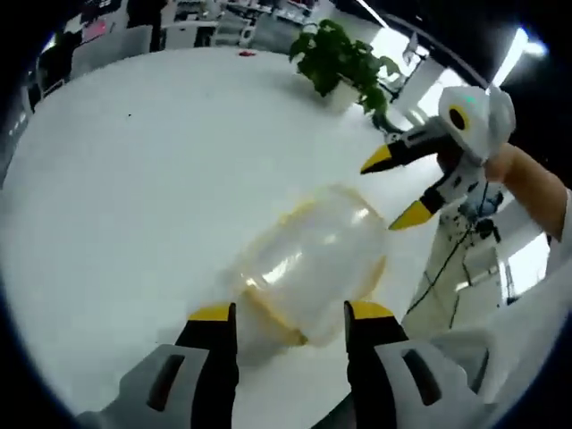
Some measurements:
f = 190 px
(1) How far apart, point to point, are point (x=231, y=243) and the white table at (x=134, y=179)? Measure in millimetres. Leave out the unit.
Solution: 170
(2) How far away does point (x=363, y=192) sit from the point where this was shot? Measure in millimetres. Leave out the unit.
Solution: 375
(3) How far off is the white table at (x=134, y=179) from whoever took this picture? Measure in millimetres. Leave out the unit.
Solution: 193
(4) Judging by depth only, is point (x=293, y=164) nearer to the viewer than point (x=282, y=199)? Write 1 for yes and 0 for no.
Solution: 0
(5) What distance separates point (x=382, y=191) from the camera? Measure in millimetres. Leave out the unit.
Solution: 415
